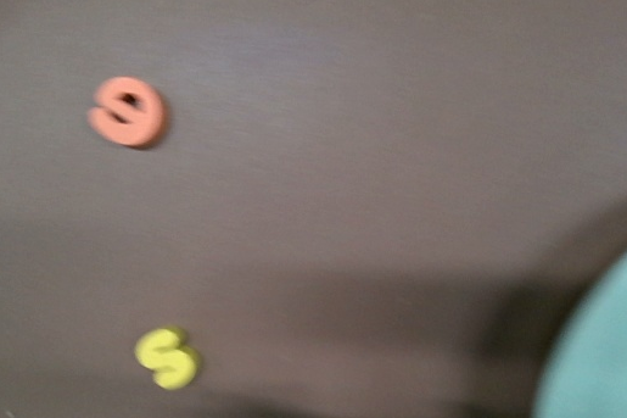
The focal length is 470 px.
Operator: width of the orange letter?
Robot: 0.028 meters
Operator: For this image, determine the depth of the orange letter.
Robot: 0.183 meters
